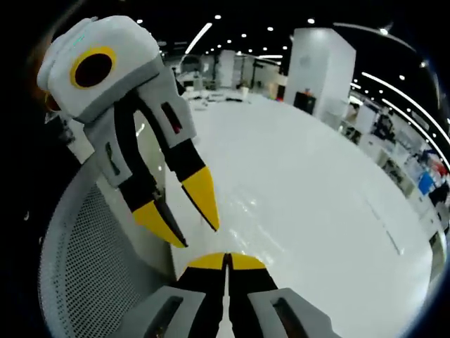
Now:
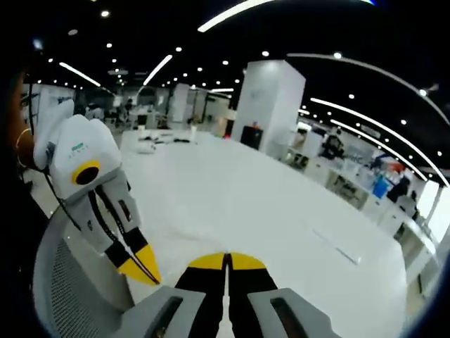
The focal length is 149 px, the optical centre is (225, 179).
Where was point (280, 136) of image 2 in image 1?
[333, 106]
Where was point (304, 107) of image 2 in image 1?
[355, 80]
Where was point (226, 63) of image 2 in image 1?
[271, 29]
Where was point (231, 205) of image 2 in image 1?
[290, 163]
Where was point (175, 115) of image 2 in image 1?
[223, 81]
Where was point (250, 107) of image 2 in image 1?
[301, 74]
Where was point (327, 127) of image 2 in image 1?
[379, 105]
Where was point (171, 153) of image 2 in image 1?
[223, 111]
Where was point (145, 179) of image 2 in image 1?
[196, 132]
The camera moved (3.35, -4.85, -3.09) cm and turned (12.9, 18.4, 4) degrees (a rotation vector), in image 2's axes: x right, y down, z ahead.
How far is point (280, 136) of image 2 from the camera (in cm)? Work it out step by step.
Same point in image 1: (333, 106)
Lens distortion: too large to triangulate
Estimated depth ~ 277.8 cm
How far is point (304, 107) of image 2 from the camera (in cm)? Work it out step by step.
Same point in image 1: (355, 80)
Lens distortion: too large to triangulate
Estimated depth ~ 467.0 cm
